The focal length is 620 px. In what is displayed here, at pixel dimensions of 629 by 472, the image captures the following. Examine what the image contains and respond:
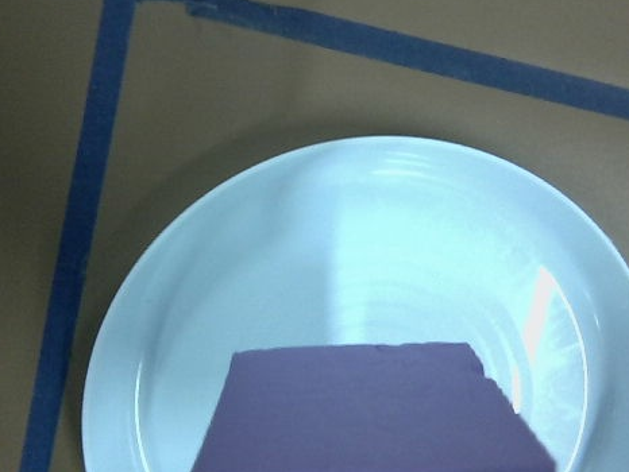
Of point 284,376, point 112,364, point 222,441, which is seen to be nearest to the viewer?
point 222,441

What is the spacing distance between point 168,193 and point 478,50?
0.118 meters

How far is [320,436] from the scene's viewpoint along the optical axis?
0.390 ft

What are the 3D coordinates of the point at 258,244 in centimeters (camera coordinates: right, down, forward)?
(-1.9, 0.3, 21.5)

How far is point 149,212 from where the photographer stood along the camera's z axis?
0.704 ft

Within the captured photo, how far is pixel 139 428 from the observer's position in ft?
0.725

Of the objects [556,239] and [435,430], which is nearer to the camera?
[435,430]

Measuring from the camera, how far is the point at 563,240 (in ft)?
0.715

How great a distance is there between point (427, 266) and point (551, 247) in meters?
0.044

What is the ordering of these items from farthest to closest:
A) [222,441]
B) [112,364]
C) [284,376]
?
[112,364]
[284,376]
[222,441]

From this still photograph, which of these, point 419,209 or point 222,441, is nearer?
point 222,441

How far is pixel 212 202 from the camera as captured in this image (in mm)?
206

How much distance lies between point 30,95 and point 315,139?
0.312 ft

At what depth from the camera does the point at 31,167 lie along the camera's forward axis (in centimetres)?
20.8

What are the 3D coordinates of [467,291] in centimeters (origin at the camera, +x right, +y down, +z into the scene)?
(5.5, 2.0, 22.4)

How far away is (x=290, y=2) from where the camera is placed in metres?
0.206

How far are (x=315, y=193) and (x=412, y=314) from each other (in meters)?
0.056

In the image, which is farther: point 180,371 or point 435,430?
point 180,371

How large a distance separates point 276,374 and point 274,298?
0.073 m

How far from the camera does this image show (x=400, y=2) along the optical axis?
0.211 m

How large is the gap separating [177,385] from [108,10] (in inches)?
5.10

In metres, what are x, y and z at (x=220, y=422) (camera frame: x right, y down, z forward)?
(-0.019, 0.037, 0.125)

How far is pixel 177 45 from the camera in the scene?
0.205 meters
